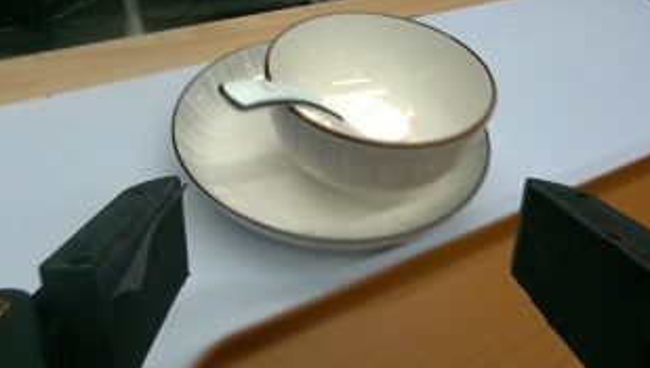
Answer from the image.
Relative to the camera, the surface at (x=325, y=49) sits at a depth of 26.4 centimeters.
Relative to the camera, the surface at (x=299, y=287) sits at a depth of 22.4 centimeters.
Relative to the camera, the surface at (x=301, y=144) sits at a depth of 20.8 centimeters.
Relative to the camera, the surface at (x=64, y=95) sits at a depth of 30.8 centimeters.
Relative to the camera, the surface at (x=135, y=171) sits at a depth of 26.6 centimeters.
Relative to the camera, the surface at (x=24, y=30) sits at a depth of 150.4 centimeters.
